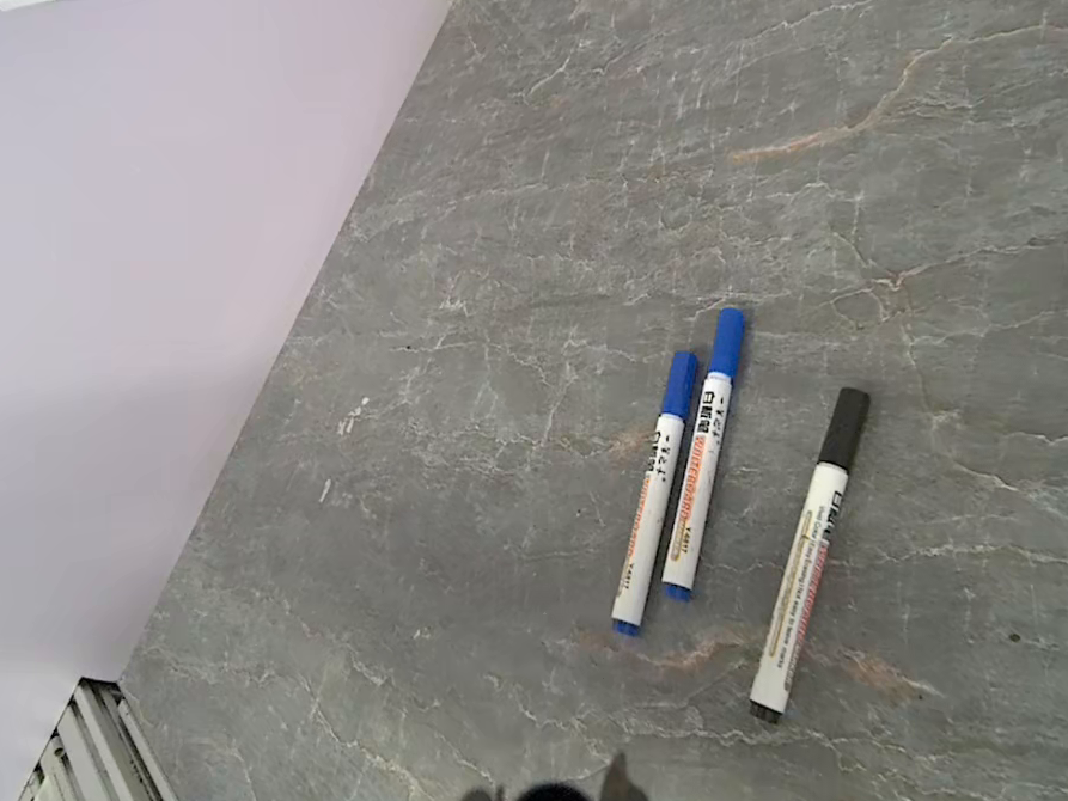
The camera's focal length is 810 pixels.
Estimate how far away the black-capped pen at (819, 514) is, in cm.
32.4
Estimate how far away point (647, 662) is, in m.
0.381
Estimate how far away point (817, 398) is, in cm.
37.6
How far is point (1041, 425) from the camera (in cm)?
31.2
